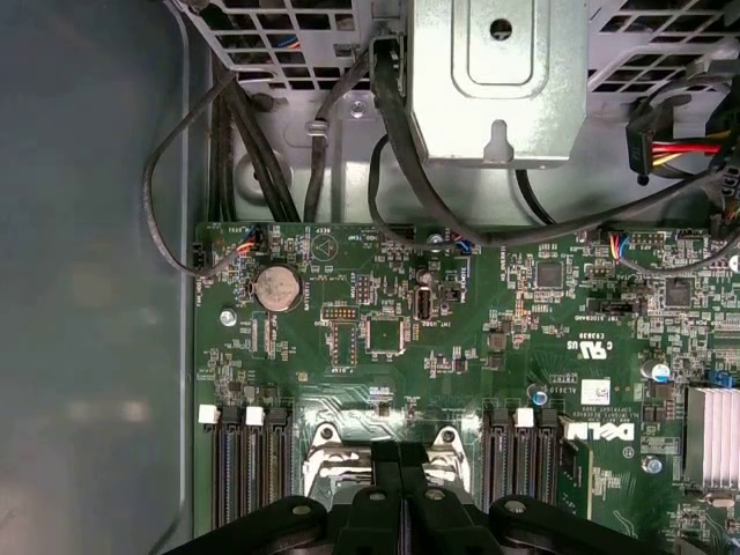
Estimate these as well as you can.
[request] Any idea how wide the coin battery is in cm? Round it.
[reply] 2cm
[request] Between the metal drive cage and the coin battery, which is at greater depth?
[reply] the coin battery
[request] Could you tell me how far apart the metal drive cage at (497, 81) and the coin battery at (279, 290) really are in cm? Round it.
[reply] 12cm
